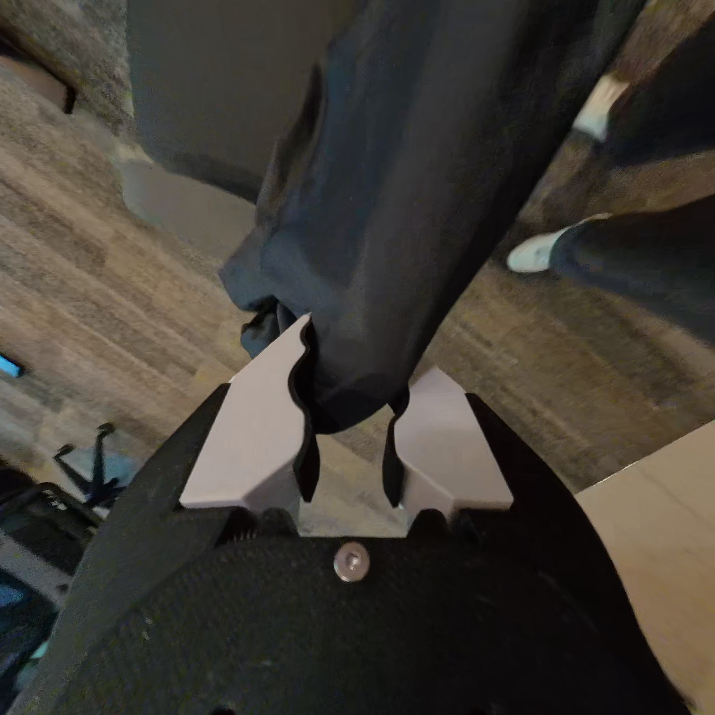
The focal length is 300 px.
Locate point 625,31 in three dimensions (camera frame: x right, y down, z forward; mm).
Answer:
(55, -67, 62)

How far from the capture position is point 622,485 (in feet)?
4.212

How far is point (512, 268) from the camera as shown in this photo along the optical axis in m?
0.956

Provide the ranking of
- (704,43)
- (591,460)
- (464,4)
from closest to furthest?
1. (464,4)
2. (704,43)
3. (591,460)

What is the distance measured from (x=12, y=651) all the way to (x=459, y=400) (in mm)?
1834

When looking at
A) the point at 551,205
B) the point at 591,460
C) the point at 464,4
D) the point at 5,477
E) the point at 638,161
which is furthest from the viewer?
the point at 5,477

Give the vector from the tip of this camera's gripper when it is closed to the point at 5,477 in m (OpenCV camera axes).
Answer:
(-2.179, 0.758, 1.704)

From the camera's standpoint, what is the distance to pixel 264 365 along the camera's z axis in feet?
0.339

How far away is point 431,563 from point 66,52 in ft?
5.125

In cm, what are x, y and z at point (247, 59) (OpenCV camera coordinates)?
(-9.7, -26.2, 26.4)

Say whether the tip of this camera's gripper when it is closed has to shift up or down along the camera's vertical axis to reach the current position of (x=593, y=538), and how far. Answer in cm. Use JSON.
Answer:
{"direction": "down", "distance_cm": 4.9}

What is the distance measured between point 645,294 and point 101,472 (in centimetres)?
217.4

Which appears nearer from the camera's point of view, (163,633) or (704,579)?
(163,633)

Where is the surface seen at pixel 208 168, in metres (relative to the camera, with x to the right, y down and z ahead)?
(-0.152, -0.193, 0.306)

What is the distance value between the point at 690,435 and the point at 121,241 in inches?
90.44

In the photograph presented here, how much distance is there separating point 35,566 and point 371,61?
1907 mm

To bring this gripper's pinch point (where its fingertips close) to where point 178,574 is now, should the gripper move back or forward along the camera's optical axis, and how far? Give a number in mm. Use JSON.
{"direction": "back", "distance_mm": 103}

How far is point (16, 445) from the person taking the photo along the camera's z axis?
5.907 feet

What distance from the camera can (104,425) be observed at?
1565mm

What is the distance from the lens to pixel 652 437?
3.842 ft

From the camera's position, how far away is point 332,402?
4.07 inches

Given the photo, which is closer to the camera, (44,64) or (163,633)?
(163,633)

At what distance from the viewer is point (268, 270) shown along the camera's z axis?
147 mm

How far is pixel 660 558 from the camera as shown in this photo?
142.8 centimetres

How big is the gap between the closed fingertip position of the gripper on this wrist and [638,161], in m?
0.844
